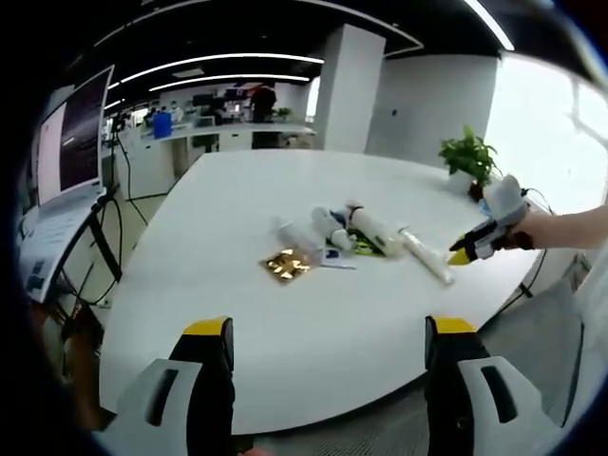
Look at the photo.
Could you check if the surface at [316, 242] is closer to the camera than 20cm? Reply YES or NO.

NO

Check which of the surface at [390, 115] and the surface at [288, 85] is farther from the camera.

That would be the surface at [288, 85].

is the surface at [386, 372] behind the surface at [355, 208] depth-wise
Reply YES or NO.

NO

